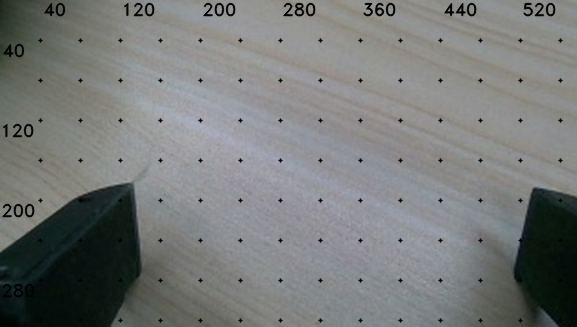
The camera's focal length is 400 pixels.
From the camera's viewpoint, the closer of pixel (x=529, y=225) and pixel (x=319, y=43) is pixel (x=529, y=225).
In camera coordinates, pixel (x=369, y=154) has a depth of 0.112 metres.
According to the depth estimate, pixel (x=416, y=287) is 0.095 metres from the camera.
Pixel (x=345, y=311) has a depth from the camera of 0.092 metres.
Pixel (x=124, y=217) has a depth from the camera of 0.077 metres.
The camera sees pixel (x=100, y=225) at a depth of 0.068 metres.
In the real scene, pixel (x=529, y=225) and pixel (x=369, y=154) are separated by 0.044 metres, point to point.
